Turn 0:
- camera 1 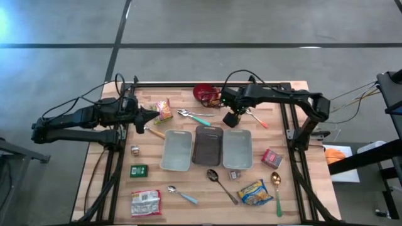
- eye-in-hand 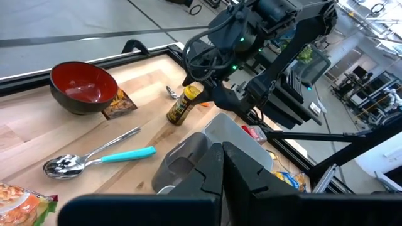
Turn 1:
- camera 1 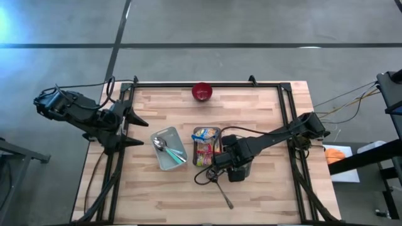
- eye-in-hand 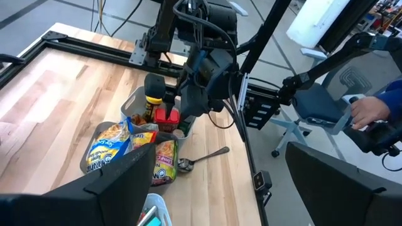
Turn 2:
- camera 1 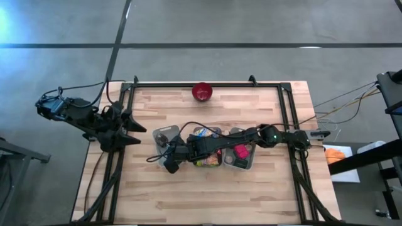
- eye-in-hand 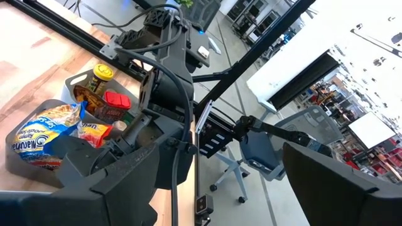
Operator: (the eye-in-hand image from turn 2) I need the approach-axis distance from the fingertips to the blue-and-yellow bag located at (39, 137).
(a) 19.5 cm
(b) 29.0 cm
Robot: a
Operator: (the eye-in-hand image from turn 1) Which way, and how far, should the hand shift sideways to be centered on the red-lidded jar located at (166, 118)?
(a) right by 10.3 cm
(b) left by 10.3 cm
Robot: b
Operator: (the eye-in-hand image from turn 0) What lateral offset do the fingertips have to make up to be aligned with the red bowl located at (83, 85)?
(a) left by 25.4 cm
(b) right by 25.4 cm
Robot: a
